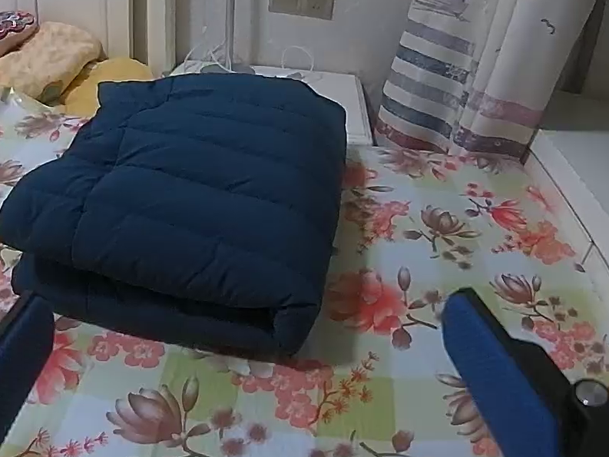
The true width of the jacket is 0.26 metres.
